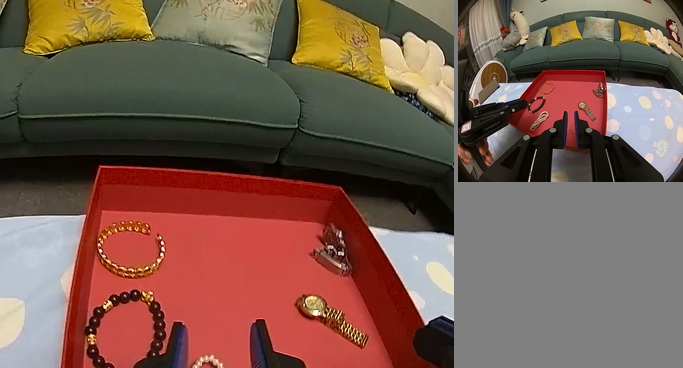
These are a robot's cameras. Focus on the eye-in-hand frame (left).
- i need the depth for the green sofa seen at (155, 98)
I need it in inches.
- Roughly 28.7 inches from the viewpoint.
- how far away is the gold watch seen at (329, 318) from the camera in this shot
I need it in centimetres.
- I'd say 23.4 centimetres.
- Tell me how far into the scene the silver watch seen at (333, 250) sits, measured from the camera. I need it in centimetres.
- Close to 30.1 centimetres.
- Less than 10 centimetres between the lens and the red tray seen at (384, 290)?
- no
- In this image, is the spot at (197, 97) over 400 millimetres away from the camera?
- yes
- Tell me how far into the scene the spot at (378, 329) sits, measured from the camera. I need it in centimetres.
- Roughly 23.8 centimetres from the viewpoint.
